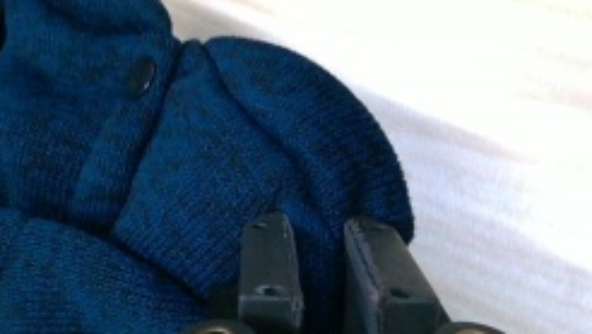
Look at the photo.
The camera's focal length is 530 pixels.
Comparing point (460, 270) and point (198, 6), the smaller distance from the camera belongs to point (460, 270).
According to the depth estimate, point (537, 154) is 7 in from the camera.
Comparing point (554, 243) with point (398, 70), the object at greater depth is point (398, 70).
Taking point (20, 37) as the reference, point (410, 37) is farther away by 2 in.
